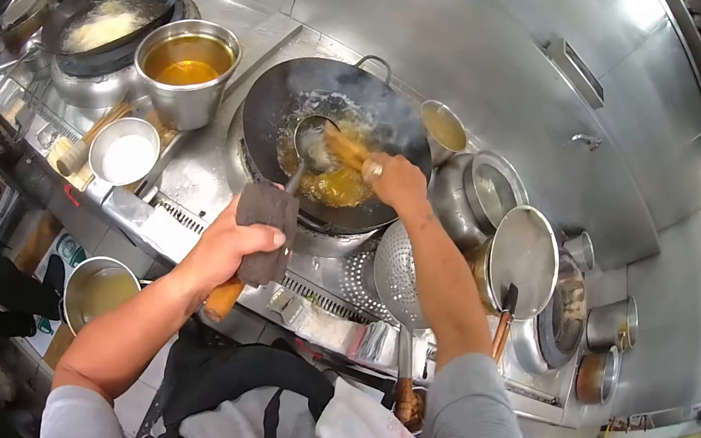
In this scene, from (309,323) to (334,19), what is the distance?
1.01 metres

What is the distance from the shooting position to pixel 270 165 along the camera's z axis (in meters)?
0.60

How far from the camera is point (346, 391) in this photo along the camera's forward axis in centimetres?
29.5

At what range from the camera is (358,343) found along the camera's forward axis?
0.63m

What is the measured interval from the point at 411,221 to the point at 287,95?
0.44 m

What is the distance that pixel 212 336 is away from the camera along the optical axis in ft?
3.97

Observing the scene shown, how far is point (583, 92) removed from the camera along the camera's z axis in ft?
2.50

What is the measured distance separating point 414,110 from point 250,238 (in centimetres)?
62.2

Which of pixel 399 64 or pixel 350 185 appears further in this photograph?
pixel 399 64

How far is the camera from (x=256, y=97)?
59.4 cm

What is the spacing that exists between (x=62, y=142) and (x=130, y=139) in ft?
0.84

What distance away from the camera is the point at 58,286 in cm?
93.2

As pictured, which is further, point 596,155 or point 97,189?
point 596,155

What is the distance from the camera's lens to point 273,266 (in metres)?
0.30

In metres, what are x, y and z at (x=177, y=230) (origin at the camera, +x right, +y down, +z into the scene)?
(-0.381, 0.026, 0.589)

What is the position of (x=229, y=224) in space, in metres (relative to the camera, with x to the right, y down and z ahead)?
(-0.125, 0.006, 0.294)

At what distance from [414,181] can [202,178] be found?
0.52 m

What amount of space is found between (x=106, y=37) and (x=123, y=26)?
62 mm

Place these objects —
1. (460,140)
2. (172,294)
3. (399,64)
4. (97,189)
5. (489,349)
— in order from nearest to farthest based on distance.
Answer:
(172,294) < (489,349) < (97,189) < (460,140) < (399,64)

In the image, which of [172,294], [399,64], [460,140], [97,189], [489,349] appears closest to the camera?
[172,294]

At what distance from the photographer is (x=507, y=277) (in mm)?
709

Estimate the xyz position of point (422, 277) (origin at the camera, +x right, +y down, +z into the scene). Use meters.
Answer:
(0.107, 0.086, 0.430)

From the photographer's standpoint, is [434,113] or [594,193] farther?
[594,193]
